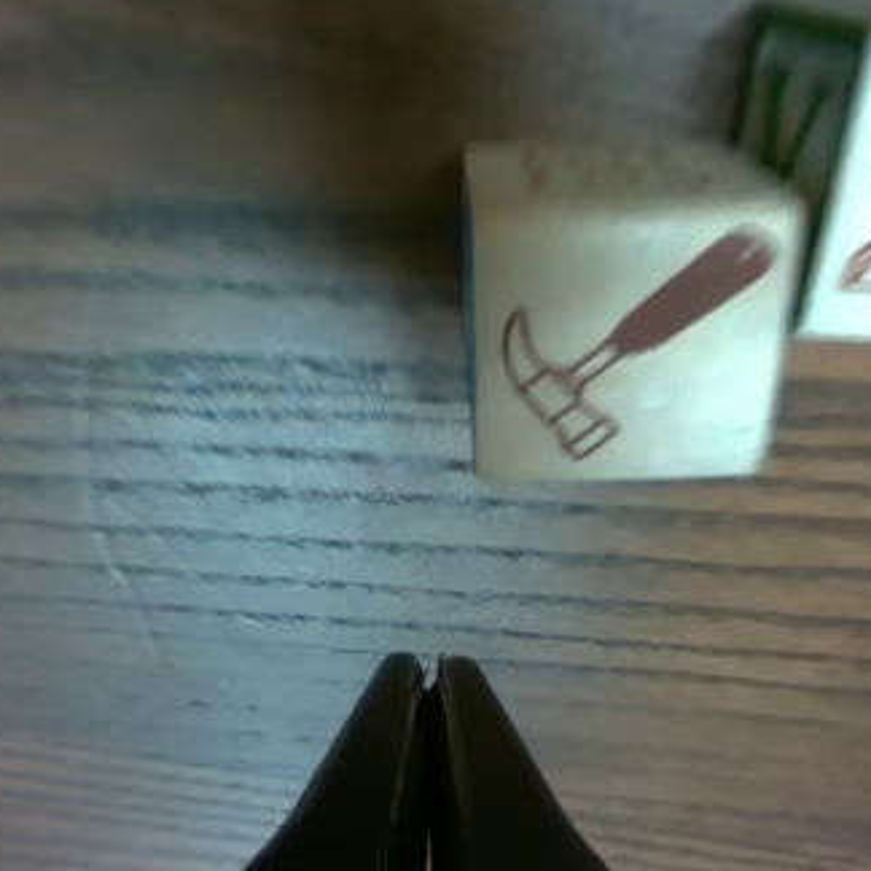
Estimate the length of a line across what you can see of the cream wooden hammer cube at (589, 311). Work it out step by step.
Actual size ≈ 3.0 cm
Endpoints: (471, 313), (788, 308)
Size in the image = sqrt((788 - 471)^2 + (313 - 308)^2) = 317 px
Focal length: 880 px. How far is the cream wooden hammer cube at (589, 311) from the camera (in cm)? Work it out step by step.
Depth = focal length * actual size / size in the image = 880 * 3.0 / 317 = 8.3 cm
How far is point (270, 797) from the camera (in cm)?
15.7
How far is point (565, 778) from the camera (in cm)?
15.5
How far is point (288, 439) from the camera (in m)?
0.124
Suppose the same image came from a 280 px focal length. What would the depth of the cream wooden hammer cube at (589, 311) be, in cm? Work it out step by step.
Depth = focal length * actual size / size in the image = 280 * 3.0 / 317 = 2.6 cm
